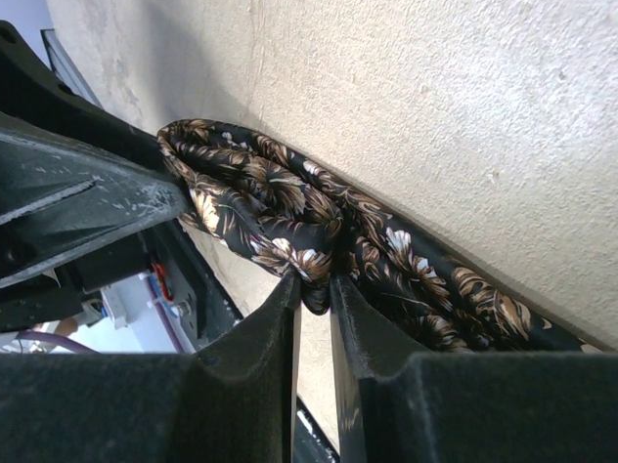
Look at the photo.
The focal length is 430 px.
- How far are the fingers' ends from the fabric at <283, 211>?
- Approx. 0.026 m
